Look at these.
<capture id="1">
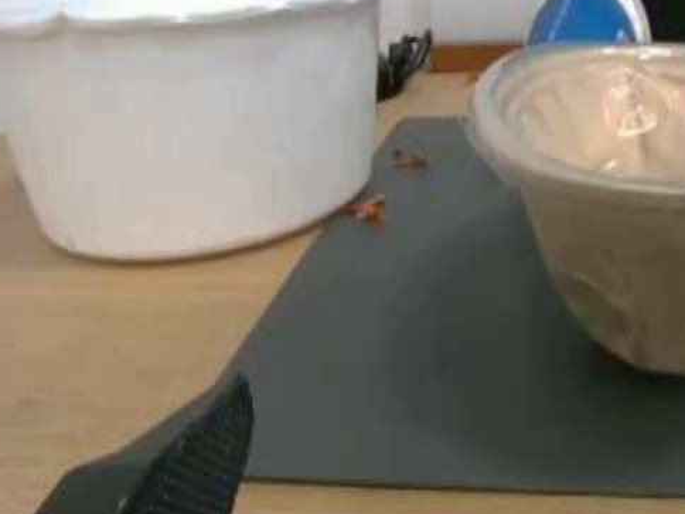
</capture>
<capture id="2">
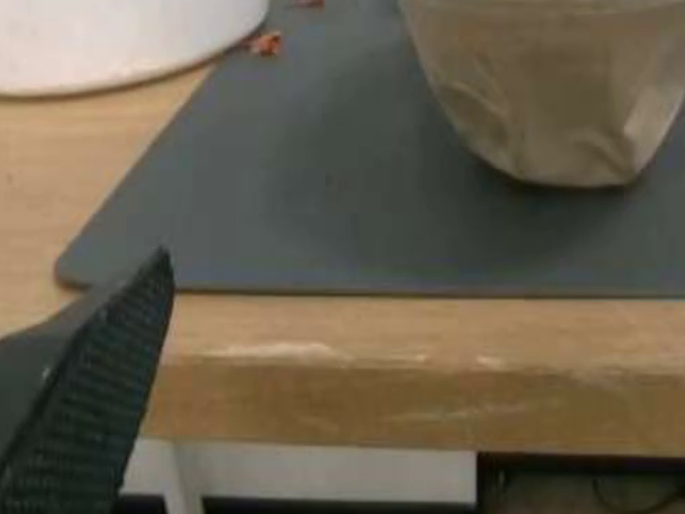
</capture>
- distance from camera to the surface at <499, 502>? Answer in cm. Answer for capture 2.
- 112.4 centimetres
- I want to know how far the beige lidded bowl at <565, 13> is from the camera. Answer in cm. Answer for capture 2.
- 15.7 centimetres
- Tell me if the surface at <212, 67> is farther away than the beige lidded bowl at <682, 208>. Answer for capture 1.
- Yes
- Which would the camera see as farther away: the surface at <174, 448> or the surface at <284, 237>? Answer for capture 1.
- The surface at <284, 237>
